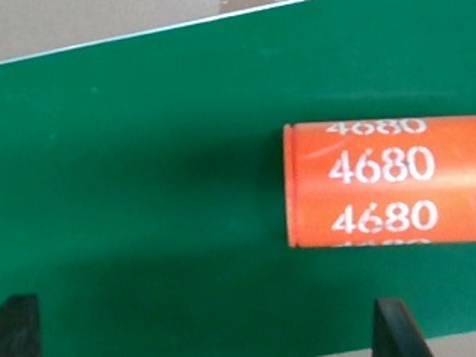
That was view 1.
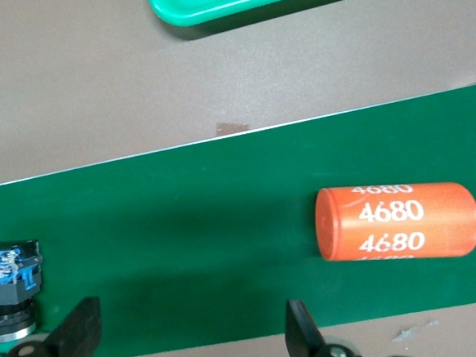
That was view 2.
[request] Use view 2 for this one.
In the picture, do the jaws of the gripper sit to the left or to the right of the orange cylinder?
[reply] left
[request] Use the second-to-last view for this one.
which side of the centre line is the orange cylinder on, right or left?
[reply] right
